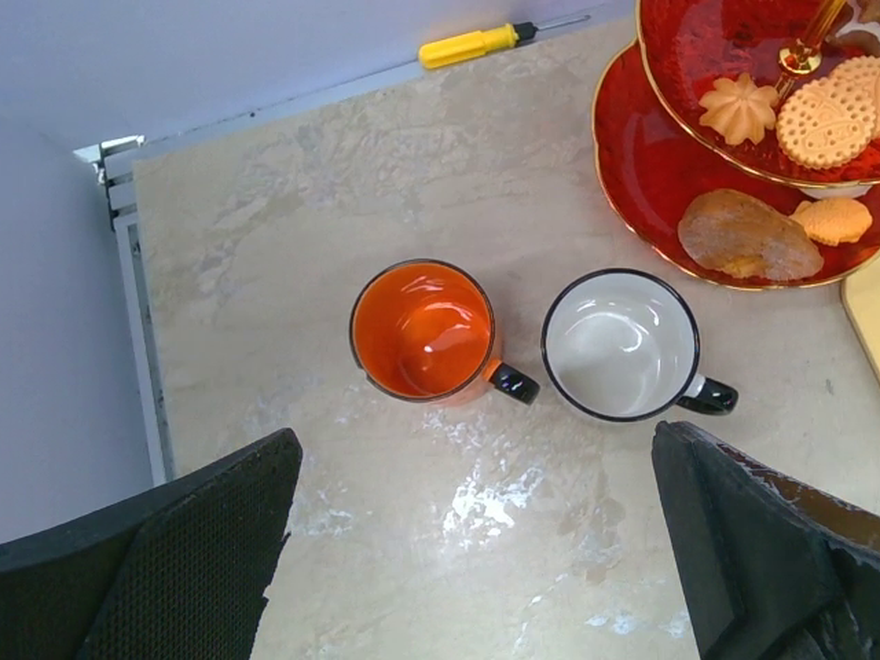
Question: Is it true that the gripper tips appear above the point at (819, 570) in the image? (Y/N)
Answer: Y.

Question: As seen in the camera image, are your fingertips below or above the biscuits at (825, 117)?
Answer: Below.

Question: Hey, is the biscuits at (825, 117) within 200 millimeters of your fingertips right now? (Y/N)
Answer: N.

